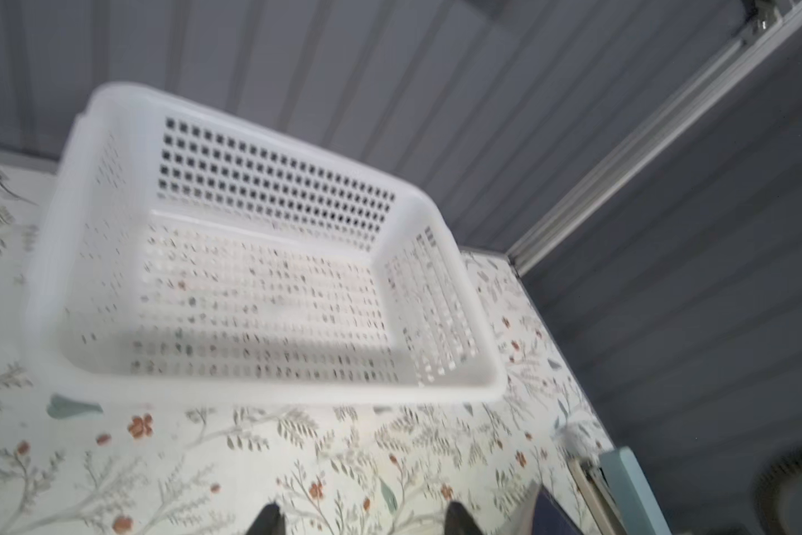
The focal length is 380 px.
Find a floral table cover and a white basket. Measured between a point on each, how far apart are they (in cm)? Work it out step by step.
Floral table cover: pixel (28, 514), depth ≈ 22.1 cm
White basket: pixel (244, 270), depth ≈ 39.3 cm
Gap in the image plane ≈ 16.9 cm
Depth gap = 39.3 - 22.1 = 17.2 cm
Total distance = √(gap in the image plane² + depth gap²) = √(16.9² + 17.2²) = 24.1 cm
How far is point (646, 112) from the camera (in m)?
0.563
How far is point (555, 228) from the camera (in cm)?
71.0
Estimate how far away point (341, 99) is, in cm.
41.7
